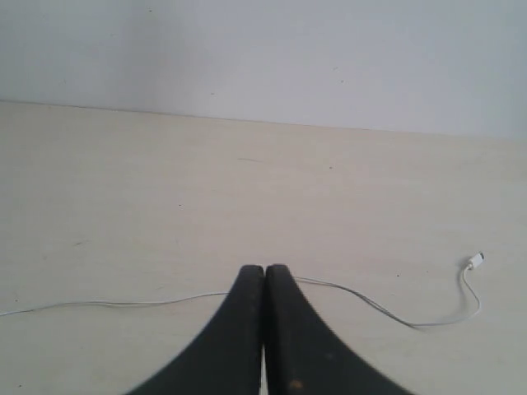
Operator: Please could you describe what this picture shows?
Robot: A dark gripper points over a light tan surface where a thin, pale cable with a small white connector at its right end lies, with a plain pale wall behind.
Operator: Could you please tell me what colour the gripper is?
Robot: Black or dark grey
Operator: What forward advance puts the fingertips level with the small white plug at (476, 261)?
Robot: I'd say 27.1 centimetres.
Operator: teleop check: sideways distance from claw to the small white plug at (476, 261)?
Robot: Estimate: 22.9 centimetres right.
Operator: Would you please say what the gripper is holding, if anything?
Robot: The gripper does not appear to be holding anything.
